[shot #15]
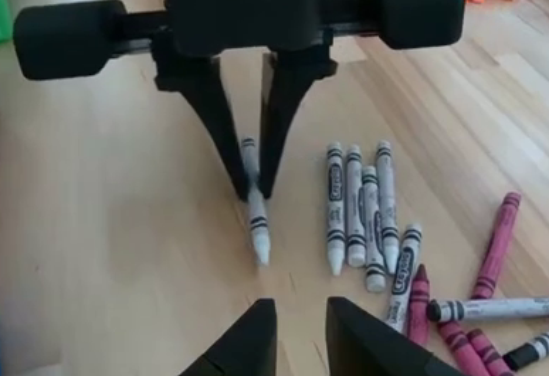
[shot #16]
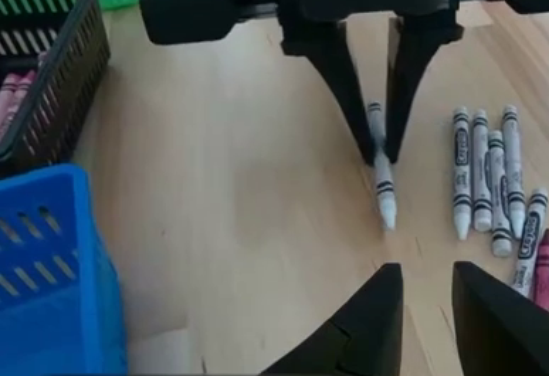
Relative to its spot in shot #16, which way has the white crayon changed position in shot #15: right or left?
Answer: left
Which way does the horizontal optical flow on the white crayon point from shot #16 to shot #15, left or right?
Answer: left
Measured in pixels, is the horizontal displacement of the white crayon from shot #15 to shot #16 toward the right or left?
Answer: right
